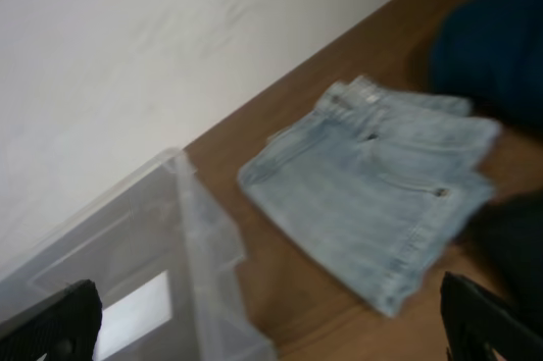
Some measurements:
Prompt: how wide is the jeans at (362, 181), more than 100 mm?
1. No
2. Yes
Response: 2

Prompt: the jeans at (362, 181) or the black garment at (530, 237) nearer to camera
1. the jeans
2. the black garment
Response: 2

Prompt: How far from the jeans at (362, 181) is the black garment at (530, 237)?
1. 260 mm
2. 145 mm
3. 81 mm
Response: 2

